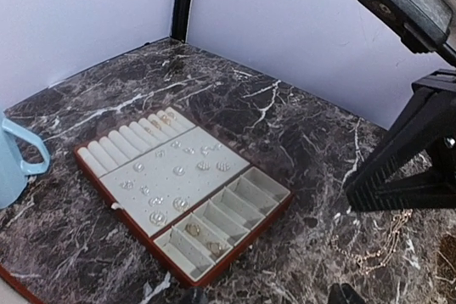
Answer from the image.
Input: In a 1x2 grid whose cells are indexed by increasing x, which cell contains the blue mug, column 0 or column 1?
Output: column 0
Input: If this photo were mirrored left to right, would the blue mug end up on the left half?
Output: no
